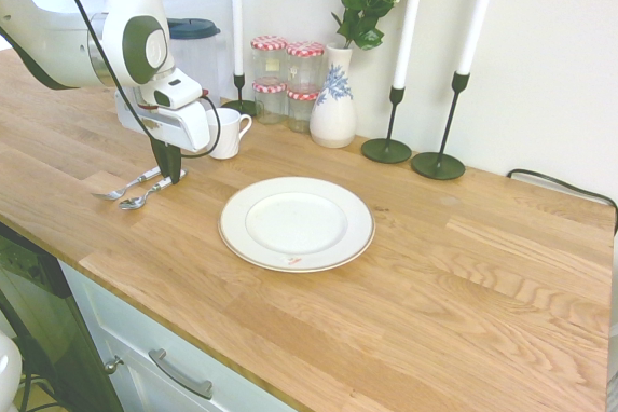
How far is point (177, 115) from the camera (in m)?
0.67
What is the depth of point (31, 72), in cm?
56.6
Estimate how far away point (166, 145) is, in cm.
75.2
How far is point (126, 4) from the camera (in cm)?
55.8
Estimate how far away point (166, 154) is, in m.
0.77
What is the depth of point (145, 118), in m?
0.73
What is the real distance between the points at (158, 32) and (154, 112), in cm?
15.7
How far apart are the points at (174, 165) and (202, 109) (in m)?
0.14
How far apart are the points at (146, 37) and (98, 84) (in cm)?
9.6
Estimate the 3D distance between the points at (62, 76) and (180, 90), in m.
0.17
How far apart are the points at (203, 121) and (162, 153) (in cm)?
13.1
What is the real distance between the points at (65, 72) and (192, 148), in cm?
21.1
